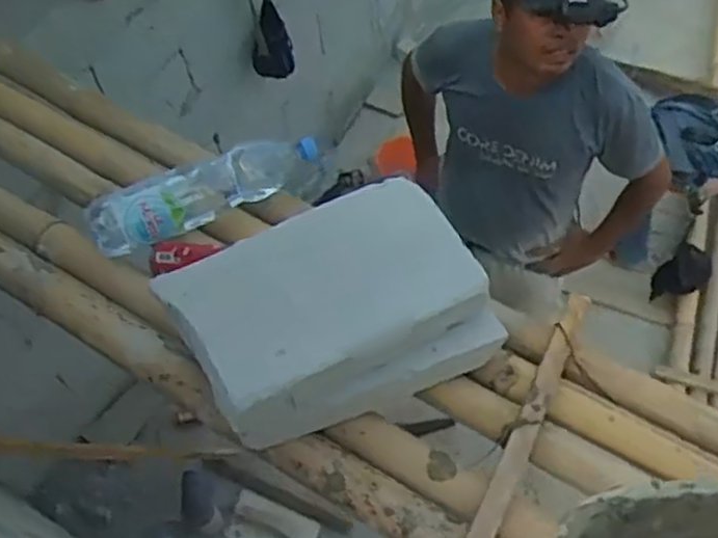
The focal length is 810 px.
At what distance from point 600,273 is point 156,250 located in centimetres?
203.4

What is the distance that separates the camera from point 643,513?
22.86 inches

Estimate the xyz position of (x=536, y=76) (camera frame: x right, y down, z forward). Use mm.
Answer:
(325, -353, 1484)

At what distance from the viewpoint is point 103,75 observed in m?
2.518

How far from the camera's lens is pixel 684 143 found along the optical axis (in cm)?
245.8

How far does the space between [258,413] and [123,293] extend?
38.5 cm

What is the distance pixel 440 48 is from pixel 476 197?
0.345 meters

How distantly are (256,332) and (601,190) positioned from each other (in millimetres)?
1318

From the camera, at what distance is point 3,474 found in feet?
7.442

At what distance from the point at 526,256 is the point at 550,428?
1.118 m

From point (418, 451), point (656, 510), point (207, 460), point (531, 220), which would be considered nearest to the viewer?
point (656, 510)

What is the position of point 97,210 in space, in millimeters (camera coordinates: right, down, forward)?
(-378, -85, 1157)

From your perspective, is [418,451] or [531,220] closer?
[418,451]

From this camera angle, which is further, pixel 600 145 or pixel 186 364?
pixel 600 145

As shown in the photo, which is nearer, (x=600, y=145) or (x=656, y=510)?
(x=656, y=510)

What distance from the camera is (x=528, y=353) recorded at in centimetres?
106.5

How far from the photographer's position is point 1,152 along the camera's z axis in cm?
135.8

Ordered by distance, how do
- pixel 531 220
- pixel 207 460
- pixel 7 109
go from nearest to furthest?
pixel 7 109 < pixel 531 220 < pixel 207 460

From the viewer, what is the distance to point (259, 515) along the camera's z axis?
2742mm

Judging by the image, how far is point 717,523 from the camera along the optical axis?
58.9 cm

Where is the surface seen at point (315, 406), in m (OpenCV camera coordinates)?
(-0.053, 0.166, 0.969)

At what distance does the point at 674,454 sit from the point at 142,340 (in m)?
0.701

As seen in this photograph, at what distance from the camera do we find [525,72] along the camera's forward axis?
1.494 m
